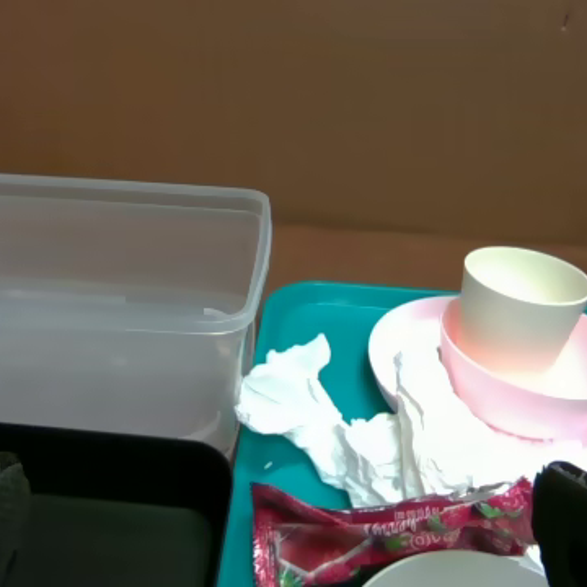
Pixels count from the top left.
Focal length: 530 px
If you swept your eyes up from the bottom edge of the picture, which of the cup at <524, 302> or the wrapper at <395, 525> would you come to first?

the wrapper

If the camera image were mistakenly flipped horizontally, would the cup at <524, 302> appear to the right or left of the gripper?

left

Were the wrist camera rolled upside down about its lens axis, would the wrapper at <395, 525> show up to the left or right of the cup at <524, 302>?

right

